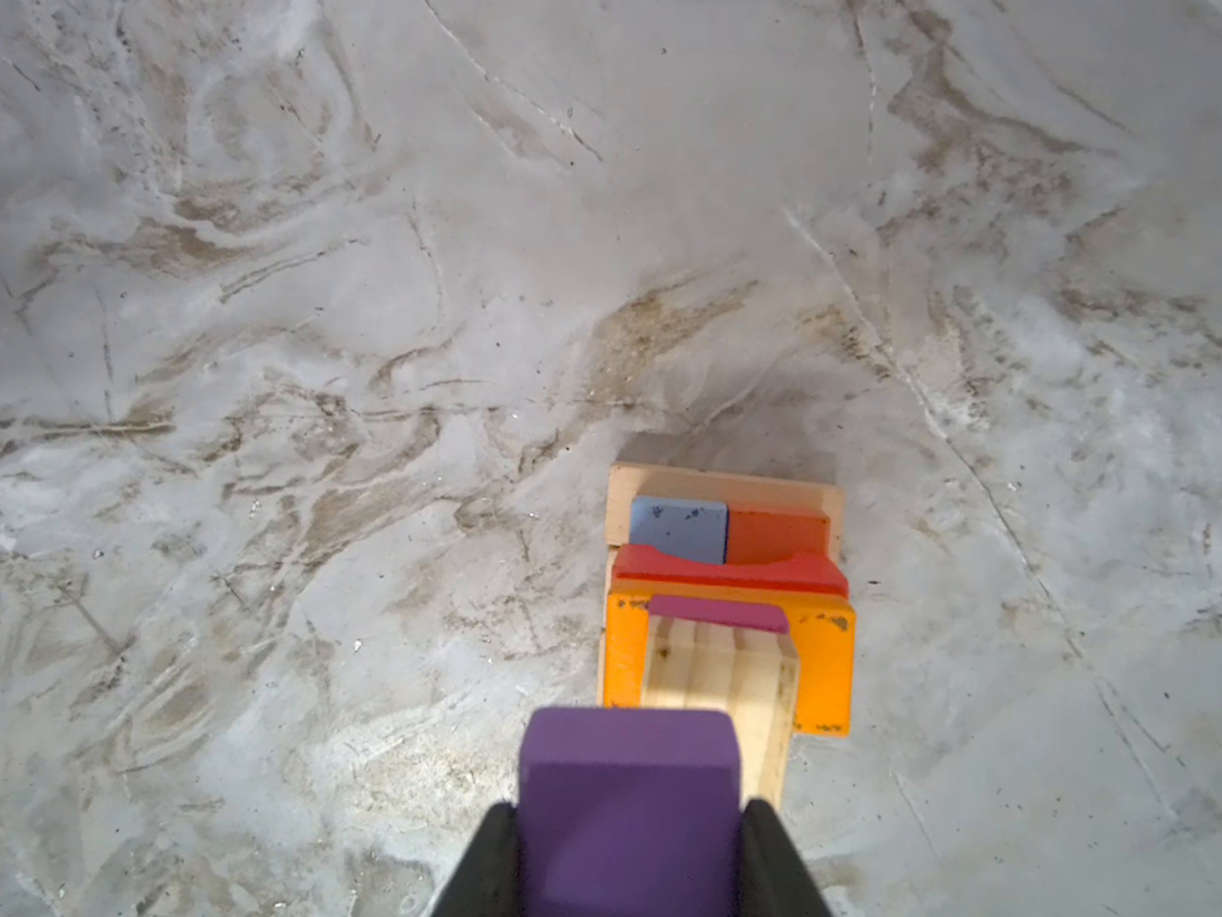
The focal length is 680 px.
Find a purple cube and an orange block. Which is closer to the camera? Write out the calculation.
Purple cube: pixel (628, 777), depth ≈ 8.7 cm
Orange block: pixel (768, 536), depth ≈ 19.7 cm
Depths: 8.7 < 19.7
Closer to the camera: purple cube
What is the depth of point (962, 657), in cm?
22.5
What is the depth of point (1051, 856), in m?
0.23
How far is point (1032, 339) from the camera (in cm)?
21.6
